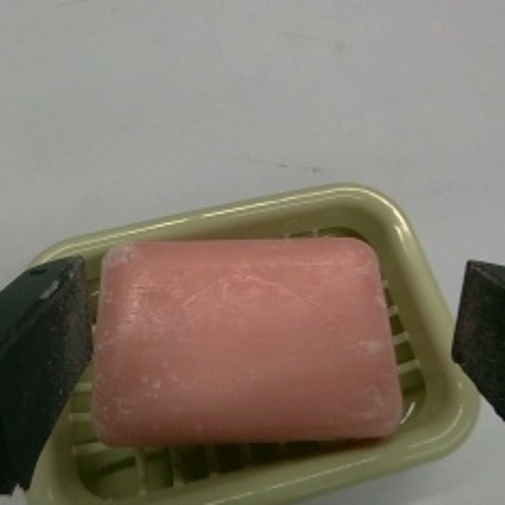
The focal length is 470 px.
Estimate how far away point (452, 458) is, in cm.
14.7
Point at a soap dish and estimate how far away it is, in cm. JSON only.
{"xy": [93, 476], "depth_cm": 12.6}
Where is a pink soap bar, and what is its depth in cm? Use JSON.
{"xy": [245, 345], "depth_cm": 11.6}
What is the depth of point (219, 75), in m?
0.208
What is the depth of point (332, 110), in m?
0.201
